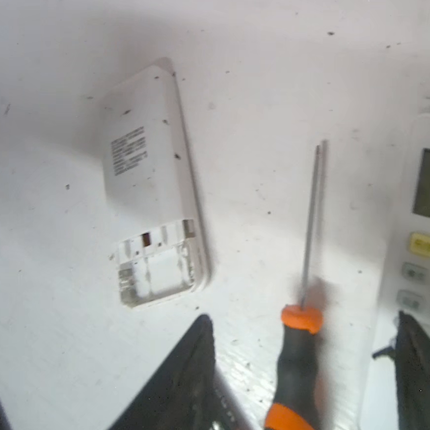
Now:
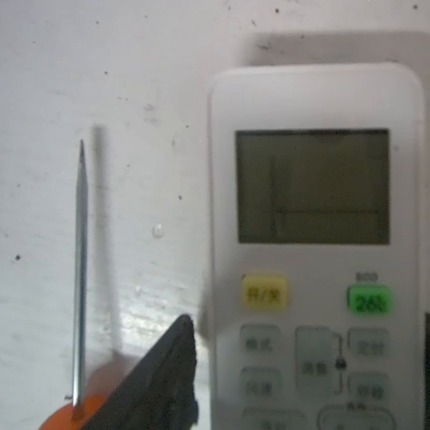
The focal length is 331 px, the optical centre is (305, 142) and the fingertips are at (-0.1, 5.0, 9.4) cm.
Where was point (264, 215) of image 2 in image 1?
out of view
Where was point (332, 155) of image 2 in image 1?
out of view
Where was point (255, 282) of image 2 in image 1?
[420, 237]
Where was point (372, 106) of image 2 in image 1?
out of view
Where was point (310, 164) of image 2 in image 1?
out of view
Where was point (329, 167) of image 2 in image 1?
out of view
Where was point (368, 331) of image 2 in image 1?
out of view
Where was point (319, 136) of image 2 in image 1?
out of view
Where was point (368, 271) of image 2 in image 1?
out of view
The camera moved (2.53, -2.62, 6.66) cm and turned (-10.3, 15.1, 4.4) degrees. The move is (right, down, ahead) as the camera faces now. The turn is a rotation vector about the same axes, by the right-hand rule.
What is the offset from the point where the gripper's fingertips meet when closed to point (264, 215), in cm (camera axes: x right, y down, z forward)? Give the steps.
In image 1: out of view, so can't triangulate
Depth by eye ~ 8.3 cm
Right of the camera = (x - centre x) * depth / focal length = (264 - 305) * 8.3 / 331 = -1.0 cm
Down from the camera = (y - centre y) * depth / focal length = (215 - 142) * 8.3 / 331 = 1.8 cm
Offset = (right, down, depth) - fingertips = (-1.0, 1.8, 8.3) - (-0.1, 5.0, 9.4) = (-0.9, -3.2, -1.1) cm
Would the fingertips close on that exact spot? no
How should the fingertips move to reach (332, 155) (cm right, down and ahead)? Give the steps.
In image 1: out of view, so can't triangulate
Depth by eye ~ 8.1 cm
Right of the camera = (x - centre x) * depth / focal length = (332 - 305) * 8.1 / 331 = 0.7 cm
Down from the camera = (y - centre y) * depth / focal length = (155 - 142) * 8.1 / 331 = 0.3 cm
Offset = (right, down, depth) - fingertips = (0.7, 0.3, 8.1) - (-0.1, 5.0, 9.4) = (0.8, -4.7, -1.3) cm
Would the fingertips close on that exact spot? no
